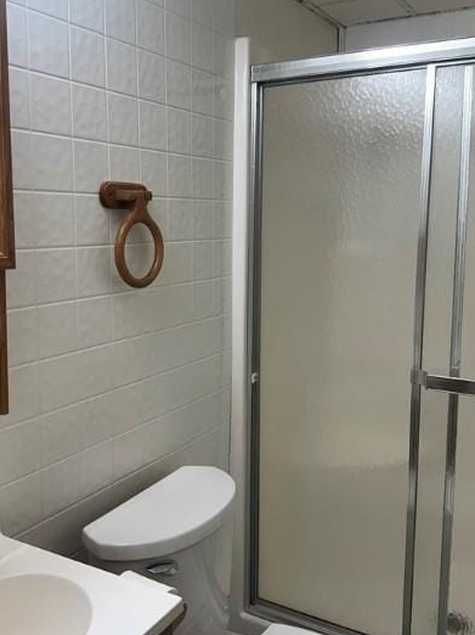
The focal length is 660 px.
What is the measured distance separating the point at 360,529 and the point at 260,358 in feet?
2.05

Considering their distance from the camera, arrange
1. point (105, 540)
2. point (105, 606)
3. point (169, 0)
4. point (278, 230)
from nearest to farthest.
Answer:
1. point (105, 606)
2. point (105, 540)
3. point (169, 0)
4. point (278, 230)

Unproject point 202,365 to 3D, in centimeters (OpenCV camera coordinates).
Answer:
(-11, 15, 205)

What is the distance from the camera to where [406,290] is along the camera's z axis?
1.93 metres

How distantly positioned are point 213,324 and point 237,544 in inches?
31.1

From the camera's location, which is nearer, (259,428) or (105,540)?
(105,540)

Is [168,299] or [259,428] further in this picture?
[259,428]

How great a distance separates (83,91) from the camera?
58.3 inches

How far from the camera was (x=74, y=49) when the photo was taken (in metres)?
1.45

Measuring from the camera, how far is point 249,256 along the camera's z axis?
218 cm

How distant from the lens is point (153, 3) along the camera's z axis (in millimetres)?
1686

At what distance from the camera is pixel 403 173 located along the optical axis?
1.89 meters

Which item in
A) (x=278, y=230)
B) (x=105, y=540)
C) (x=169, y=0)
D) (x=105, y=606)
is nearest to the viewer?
(x=105, y=606)

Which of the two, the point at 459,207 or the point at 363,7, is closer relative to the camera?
the point at 459,207

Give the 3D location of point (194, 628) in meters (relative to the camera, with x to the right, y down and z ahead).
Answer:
(-0.10, 0.75, 1.62)

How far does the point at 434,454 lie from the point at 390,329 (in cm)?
38

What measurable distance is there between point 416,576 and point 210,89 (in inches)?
62.6

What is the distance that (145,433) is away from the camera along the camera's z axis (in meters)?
1.79

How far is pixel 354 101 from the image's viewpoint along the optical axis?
6.42ft

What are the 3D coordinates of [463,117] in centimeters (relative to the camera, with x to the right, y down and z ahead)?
(61, -54, 177)

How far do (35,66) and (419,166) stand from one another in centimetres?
107

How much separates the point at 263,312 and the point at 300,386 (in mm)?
274

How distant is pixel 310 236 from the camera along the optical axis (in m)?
2.09
